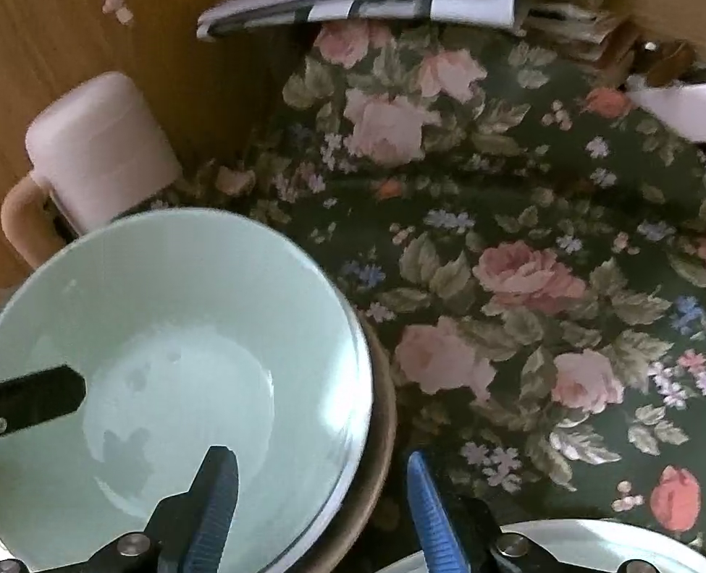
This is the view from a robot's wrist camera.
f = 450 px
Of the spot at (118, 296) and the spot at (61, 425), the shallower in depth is the spot at (61, 425).
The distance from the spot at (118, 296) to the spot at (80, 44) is 8.1 inches.
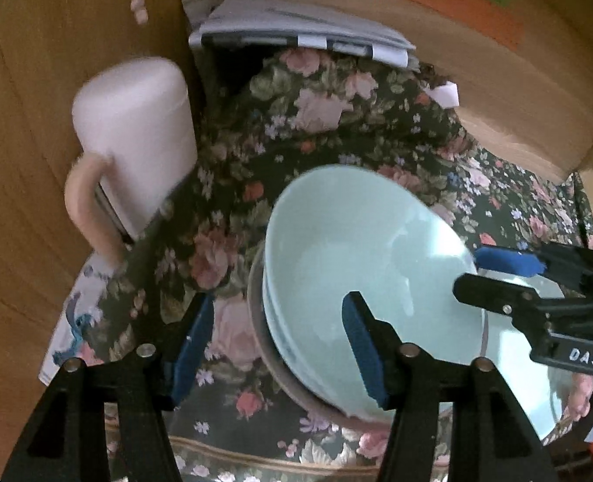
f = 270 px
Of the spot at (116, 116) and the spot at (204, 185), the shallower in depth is the spot at (116, 116).
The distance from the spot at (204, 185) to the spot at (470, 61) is 17.0 inches.
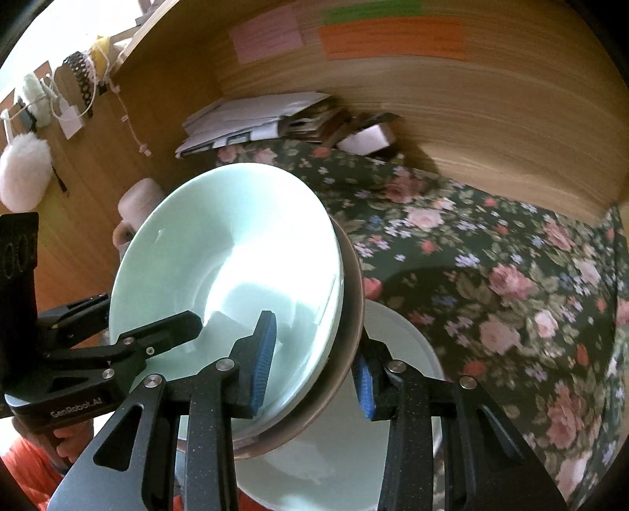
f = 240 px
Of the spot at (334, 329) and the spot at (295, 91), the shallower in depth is the spot at (334, 329).
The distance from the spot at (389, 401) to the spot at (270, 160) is 12.9 inches.
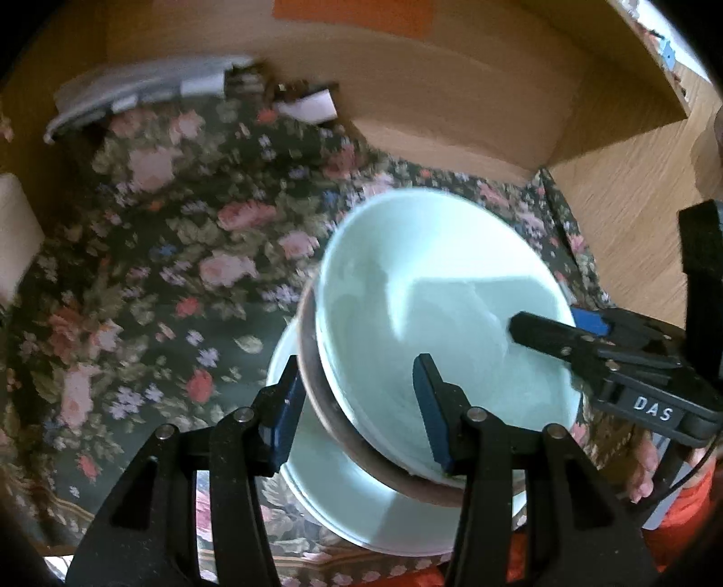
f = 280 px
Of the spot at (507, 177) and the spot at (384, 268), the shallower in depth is the spot at (384, 268).
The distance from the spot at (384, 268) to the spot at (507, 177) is 18.6 inches.
